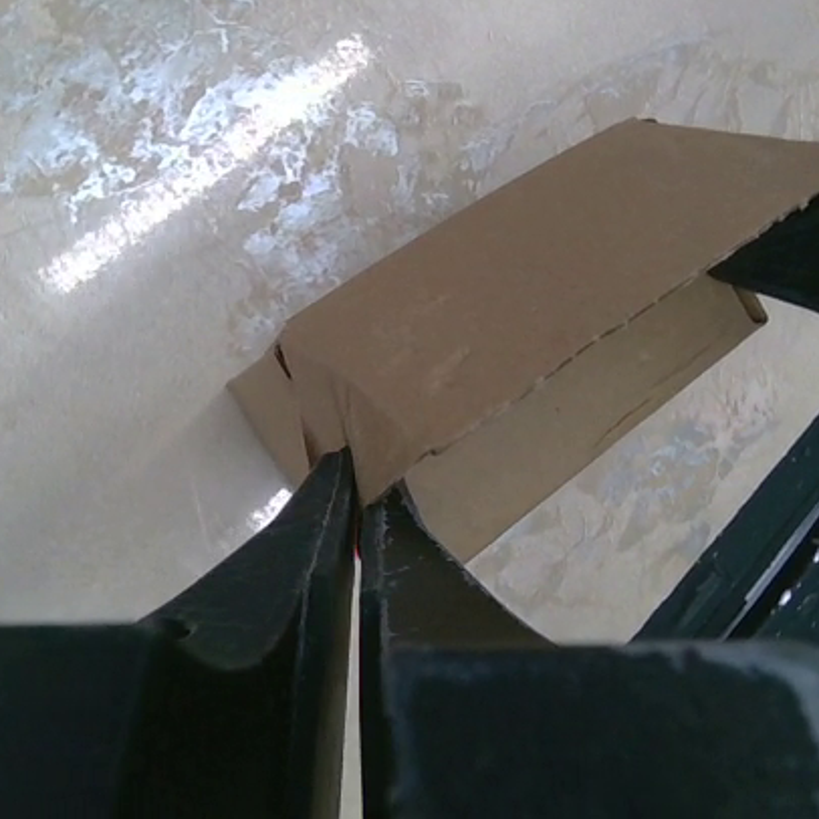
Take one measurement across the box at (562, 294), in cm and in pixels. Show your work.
Actual span ≈ 6.6 cm
Endpoints: (485, 199), (653, 408)
Apparent span = sqrt((653 - 485)^2 + (408 - 199)^2) = 268 px
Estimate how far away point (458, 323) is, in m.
0.139
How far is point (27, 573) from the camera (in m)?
0.233
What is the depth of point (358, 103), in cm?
27.2
